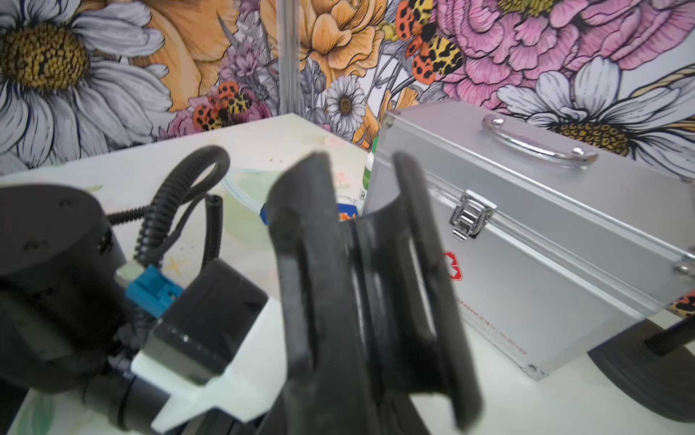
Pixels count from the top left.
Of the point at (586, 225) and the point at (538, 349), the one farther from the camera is the point at (538, 349).
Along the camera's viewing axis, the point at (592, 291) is 7.1 inches out.
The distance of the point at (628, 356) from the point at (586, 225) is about 8.0 inches.
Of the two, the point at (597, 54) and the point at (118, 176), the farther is the point at (118, 176).
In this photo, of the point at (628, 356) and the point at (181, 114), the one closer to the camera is the point at (628, 356).
